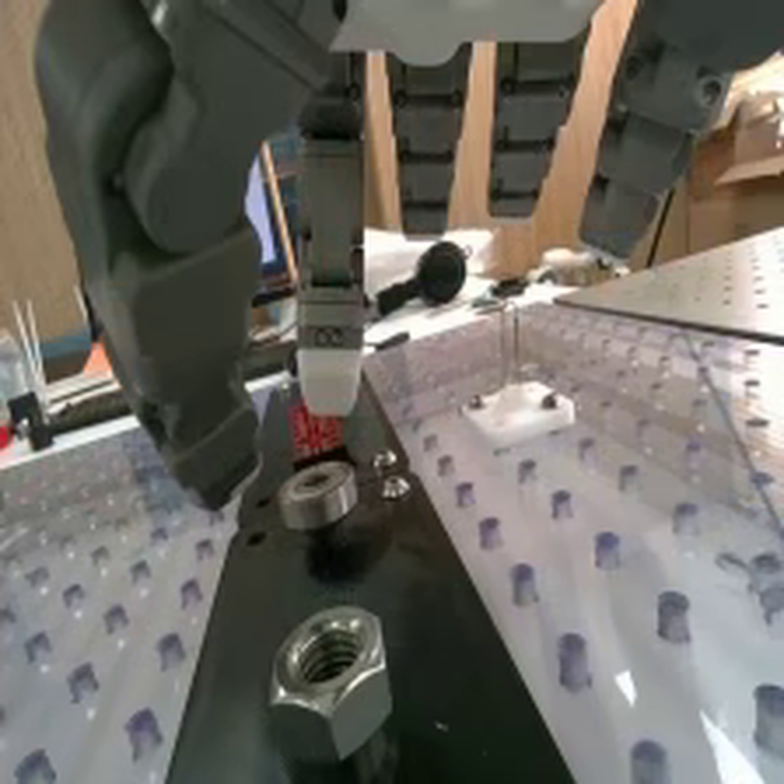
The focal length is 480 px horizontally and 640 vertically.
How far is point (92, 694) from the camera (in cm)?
12.8
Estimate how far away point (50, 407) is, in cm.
98.6
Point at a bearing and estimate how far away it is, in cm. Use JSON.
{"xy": [320, 512], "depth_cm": 13.7}
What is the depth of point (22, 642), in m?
0.156
